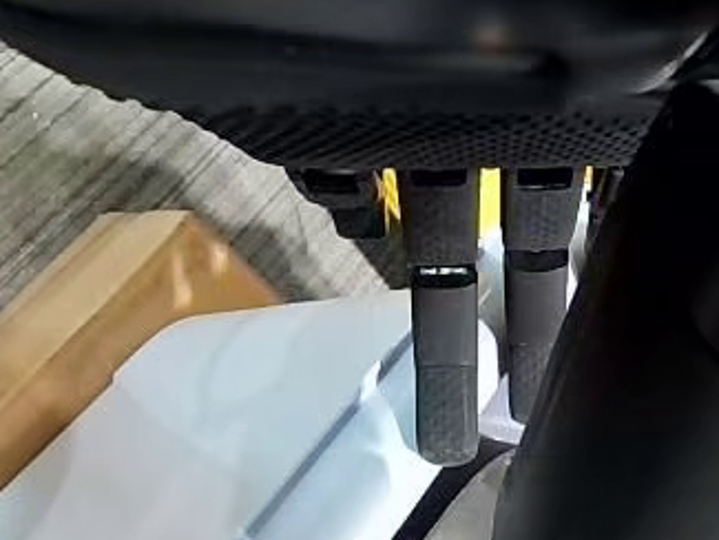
the spot at (339, 131) range from camera ... 87 millimeters
depth of the spot at (222, 525) ... 191 millimeters
lens-to-spot at (529, 248) distance ... 141 millimeters
the spot at (529, 248) ↔ the spot at (131, 1) distance ... 101 millimeters
the spot at (21, 180) depth ... 587 millimeters
sensor-to-spot at (321, 426) distance ... 194 millimeters
camera range to the spot at (131, 1) ... 56 millimeters
the spot at (217, 169) camera depth ... 657 millimeters
